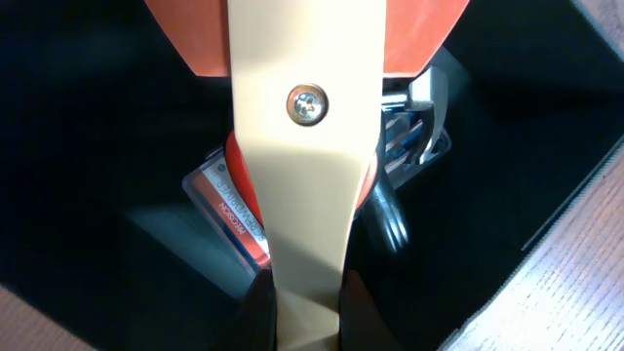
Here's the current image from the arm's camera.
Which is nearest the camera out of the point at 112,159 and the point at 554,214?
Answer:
It looks like the point at 554,214 is nearer.
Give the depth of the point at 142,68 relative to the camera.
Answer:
I'd say 163 mm.
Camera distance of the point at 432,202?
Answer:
It's 184 mm away.
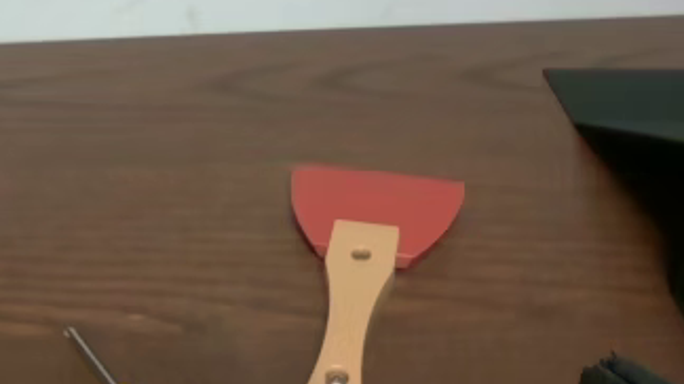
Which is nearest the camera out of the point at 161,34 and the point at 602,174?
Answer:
It looks like the point at 602,174 is nearer.
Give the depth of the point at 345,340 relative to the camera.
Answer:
I'd say 298 mm.
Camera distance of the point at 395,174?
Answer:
It's 430 mm away.
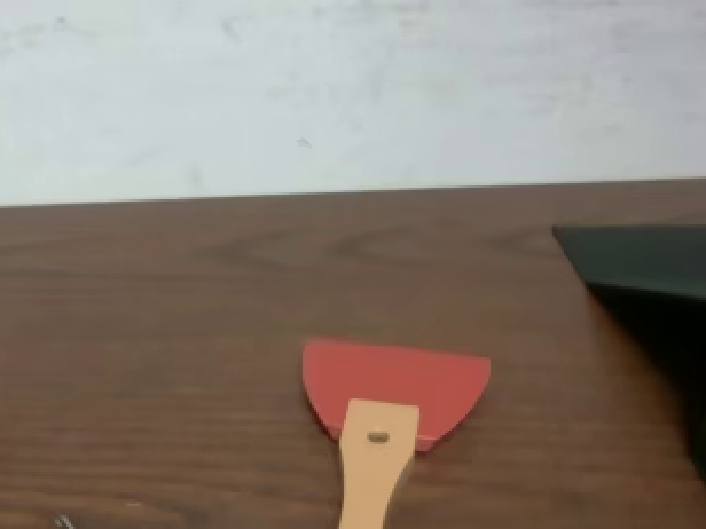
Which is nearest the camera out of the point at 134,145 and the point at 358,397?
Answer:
It looks like the point at 358,397 is nearer.
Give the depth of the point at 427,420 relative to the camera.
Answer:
I'd say 350 mm.
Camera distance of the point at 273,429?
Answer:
It's 364 mm away.
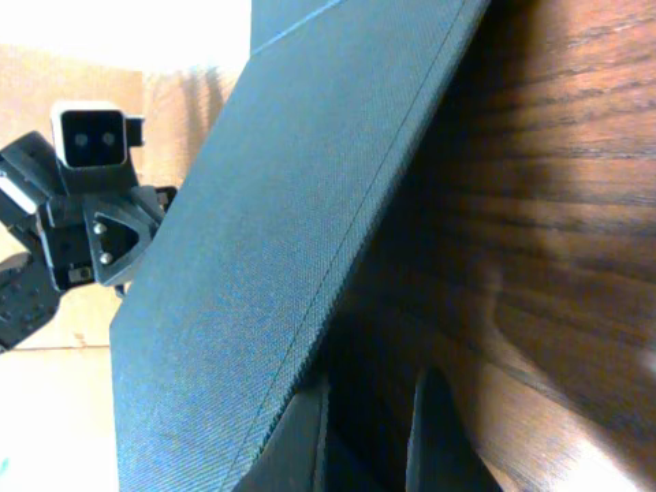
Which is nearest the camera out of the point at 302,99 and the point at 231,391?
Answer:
It looks like the point at 231,391 is nearer.
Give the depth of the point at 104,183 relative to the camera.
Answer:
I'd say 323 mm.
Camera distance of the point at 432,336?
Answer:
It's 130 mm away.
